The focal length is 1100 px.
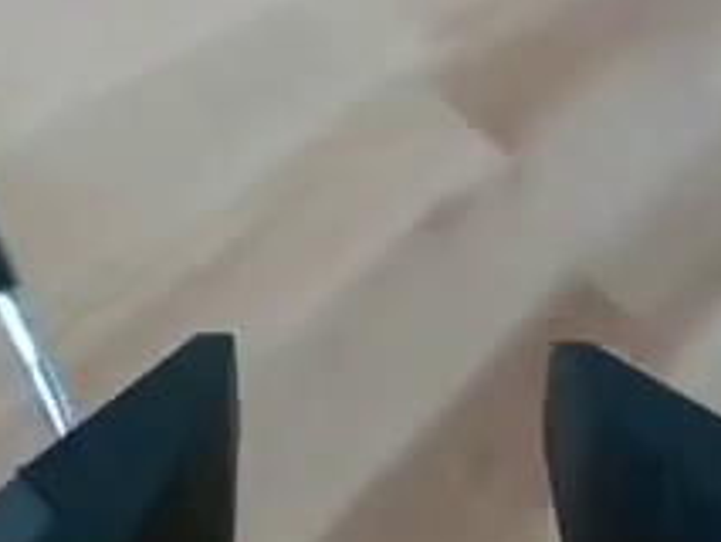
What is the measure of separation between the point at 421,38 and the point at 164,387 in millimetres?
319

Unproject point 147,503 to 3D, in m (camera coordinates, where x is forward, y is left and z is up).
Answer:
(0.070, 0.014, -0.015)

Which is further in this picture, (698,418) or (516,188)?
(516,188)

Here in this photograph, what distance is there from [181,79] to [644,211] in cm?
16.8

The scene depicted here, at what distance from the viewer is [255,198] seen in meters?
0.32

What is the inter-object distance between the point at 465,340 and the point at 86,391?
0.369 feet

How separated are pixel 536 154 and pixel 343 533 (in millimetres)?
165

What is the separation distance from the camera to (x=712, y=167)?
41.8cm

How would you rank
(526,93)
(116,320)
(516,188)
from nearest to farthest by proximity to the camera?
(116,320), (516,188), (526,93)

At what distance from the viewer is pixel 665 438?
0.09 metres

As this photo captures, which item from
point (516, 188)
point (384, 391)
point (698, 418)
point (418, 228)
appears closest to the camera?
point (698, 418)

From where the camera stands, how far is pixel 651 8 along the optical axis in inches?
18.36

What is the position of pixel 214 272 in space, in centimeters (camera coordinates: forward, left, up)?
(30.0, 4.0, 0.0)

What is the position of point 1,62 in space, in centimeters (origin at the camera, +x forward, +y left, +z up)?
(31.2, 10.4, 6.1)

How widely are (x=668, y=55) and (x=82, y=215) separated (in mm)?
265

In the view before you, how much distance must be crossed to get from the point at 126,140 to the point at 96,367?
7.6 cm

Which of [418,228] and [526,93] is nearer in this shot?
[418,228]

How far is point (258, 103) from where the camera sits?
34.3 centimetres

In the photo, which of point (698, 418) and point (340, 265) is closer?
point (698, 418)

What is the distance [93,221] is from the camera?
293 millimetres

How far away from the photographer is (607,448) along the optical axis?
9.1cm

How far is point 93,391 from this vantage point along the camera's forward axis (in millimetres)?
266

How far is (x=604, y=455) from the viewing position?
0.301ft
